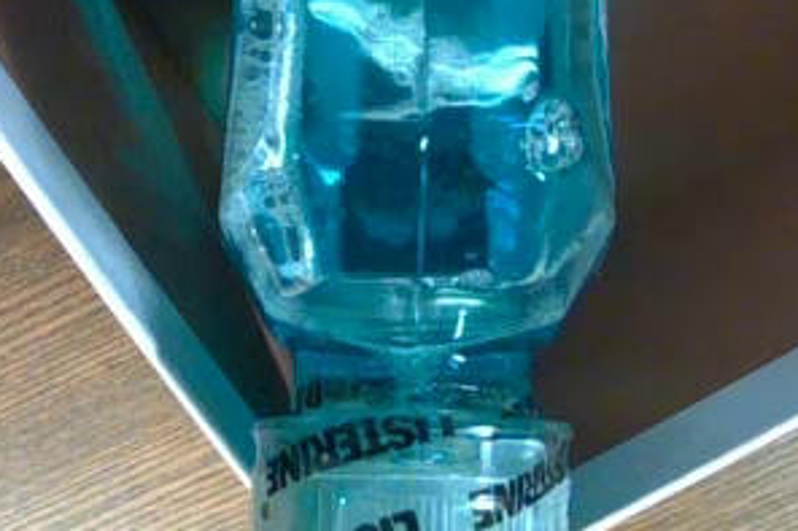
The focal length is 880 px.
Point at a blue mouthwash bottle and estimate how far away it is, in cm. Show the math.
Position in the image: (419, 160)
Edges: (260, 303), (570, 303)
Size in pixels = 570 - 260 = 310 px
Physical size ~ 2.8 cm
Distance from the camera = focal length * physical size / size in pixels = 880 * 2.8 / 310 = 7.9 cm
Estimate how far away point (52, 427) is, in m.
0.20
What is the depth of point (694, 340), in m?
0.12
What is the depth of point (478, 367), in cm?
8.0
